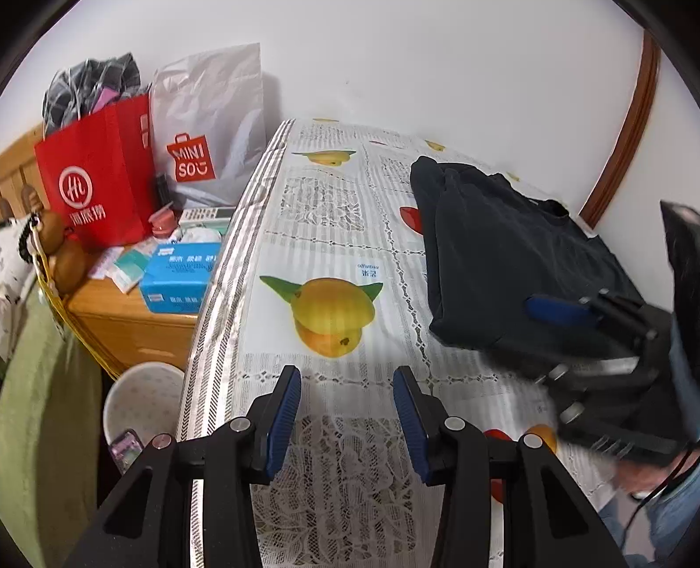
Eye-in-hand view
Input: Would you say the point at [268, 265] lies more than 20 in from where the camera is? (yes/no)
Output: No.
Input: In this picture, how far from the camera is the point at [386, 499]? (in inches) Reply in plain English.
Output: Its depth is about 3.7 in.
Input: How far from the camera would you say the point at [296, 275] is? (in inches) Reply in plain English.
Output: Looks like 7.1 in.
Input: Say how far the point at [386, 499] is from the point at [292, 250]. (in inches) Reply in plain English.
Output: 6.7 in
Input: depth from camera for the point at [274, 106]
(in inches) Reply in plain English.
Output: It's roughly 17.6 in from the lens.
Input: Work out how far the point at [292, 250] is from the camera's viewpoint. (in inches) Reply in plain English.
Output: Close to 7.8 in.
